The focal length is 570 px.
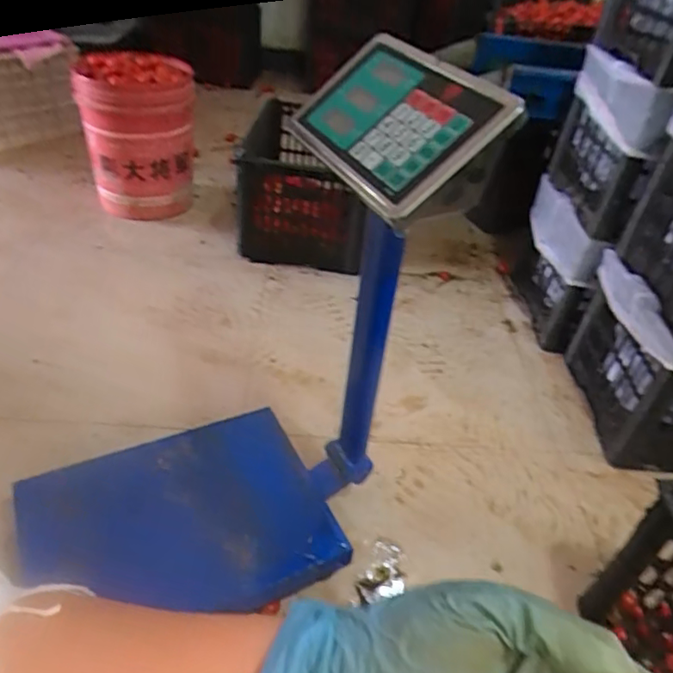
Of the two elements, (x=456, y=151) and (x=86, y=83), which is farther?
(x=86, y=83)

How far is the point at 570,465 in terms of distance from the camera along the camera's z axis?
3.496 feet

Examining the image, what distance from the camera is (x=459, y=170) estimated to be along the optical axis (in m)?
0.51

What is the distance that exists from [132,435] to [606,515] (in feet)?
2.74

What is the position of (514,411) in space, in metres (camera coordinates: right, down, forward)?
(0.362, 0.153, 1.163)

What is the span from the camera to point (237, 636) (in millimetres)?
246

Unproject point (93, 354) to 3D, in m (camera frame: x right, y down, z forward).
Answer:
(-0.511, 0.037, 1.201)

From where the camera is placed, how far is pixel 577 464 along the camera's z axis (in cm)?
106.6

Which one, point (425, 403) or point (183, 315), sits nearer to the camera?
point (425, 403)

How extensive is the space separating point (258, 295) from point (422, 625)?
1199mm

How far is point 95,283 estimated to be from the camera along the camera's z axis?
1.42 m

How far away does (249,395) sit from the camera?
1112 mm

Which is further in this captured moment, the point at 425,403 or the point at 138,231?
the point at 138,231

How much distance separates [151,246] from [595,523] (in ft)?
3.91

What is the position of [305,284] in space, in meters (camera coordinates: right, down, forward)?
(-0.079, -0.131, 1.441)

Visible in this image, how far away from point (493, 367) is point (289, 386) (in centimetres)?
45.6

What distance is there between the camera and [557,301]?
1.34m

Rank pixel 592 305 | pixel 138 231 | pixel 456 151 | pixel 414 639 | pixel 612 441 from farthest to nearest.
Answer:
pixel 138 231
pixel 592 305
pixel 612 441
pixel 456 151
pixel 414 639

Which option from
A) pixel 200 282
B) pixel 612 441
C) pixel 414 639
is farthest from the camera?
pixel 200 282

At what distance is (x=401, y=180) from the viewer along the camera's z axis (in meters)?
0.51

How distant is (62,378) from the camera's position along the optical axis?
3.690 feet

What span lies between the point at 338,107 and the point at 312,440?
63.4 centimetres

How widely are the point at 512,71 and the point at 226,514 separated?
3.823 feet
